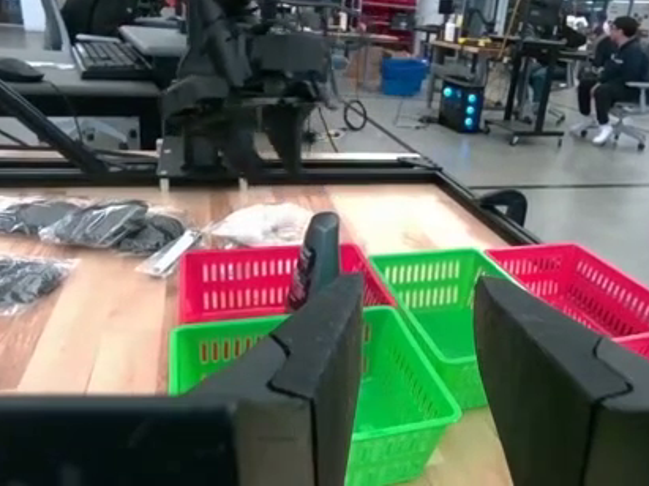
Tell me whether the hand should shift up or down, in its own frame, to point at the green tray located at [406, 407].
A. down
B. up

A

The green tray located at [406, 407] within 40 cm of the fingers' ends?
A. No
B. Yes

B

